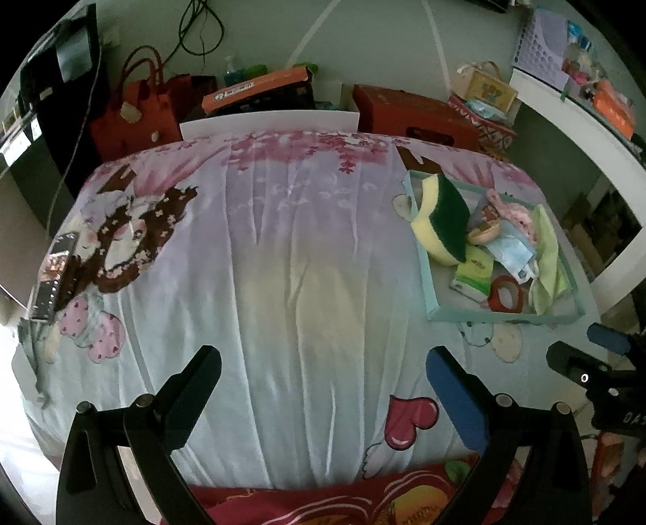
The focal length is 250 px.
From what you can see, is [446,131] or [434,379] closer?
[434,379]

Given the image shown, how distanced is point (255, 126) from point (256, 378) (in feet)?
1.602

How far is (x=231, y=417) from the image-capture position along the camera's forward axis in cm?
17.6

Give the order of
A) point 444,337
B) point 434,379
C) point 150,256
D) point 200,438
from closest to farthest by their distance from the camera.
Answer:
point 434,379
point 200,438
point 444,337
point 150,256

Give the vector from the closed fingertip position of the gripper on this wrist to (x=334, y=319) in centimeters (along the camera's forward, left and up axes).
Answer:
(10.2, -1.2, -0.5)

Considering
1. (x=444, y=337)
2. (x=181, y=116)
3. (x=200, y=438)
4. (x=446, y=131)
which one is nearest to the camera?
(x=200, y=438)

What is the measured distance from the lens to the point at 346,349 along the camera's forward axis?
0.217 metres

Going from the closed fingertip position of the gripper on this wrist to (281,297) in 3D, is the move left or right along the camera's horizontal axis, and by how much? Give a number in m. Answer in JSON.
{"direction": "left", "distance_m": 0.040}

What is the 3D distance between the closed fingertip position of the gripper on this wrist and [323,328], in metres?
0.097

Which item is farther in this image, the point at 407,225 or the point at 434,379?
the point at 407,225

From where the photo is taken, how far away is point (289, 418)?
0.181 metres

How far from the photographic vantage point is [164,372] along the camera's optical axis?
0.621 ft

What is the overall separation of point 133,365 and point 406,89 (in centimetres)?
95.7

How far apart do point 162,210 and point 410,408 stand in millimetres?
397

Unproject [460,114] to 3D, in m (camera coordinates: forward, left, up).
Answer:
(0.569, -0.439, 0.519)

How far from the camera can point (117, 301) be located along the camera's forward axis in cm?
22.1

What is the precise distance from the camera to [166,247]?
26.6 cm

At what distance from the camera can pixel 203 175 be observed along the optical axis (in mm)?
348

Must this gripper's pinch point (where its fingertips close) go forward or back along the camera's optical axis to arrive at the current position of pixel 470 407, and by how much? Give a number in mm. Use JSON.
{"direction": "back", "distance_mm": 64}

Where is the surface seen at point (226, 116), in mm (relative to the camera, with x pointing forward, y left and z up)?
(421, 205, 346)

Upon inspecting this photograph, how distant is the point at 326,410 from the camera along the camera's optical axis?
0.186m

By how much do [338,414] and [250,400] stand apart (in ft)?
0.247

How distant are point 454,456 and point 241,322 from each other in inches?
9.51

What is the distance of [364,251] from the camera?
0.918ft

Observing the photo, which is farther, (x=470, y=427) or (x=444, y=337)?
(x=444, y=337)

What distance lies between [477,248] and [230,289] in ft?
0.951

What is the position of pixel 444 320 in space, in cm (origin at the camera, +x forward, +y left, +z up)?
(23.5, -12.8, -4.4)
